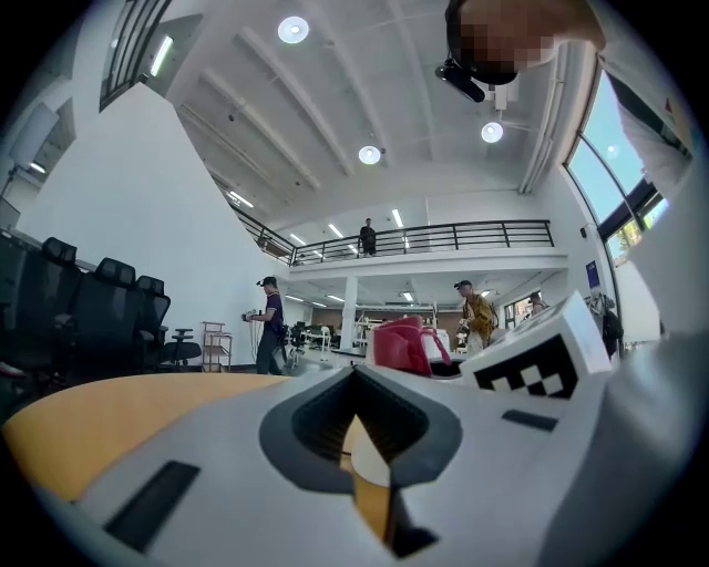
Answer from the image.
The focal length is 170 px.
(1) Is the cloth @ 401,347 located more distant from the camera compared to pixel 246,349?
a. Yes
b. No
Solution: b
(2) What's the distance from my viewpoint to pixel 244,284?
a. 3.7 m
b. 5.3 m
c. 1.8 m
d. 2.6 m
Solution: d
(3) Would you say pixel 345,209 lies more than 2.7 m from where the camera is?
a. No
b. Yes
Solution: b
(4) Report the depth value at pixel 510,259.
a. 2.8 m
b. 5.3 m
Solution: a
(5) In this picture, how far from the camera is pixel 203,309?
a. 1.3 m
b. 1.8 m
Solution: b
(6) What's the camera's distance to pixel 302,209?
a. 1.3 m
b. 2.6 m
c. 10.6 m
d. 5.3 m
Solution: d
(7) Pixel 326,216 is how far from the camera?
a. 2.7 m
b. 5.0 m
Solution: b
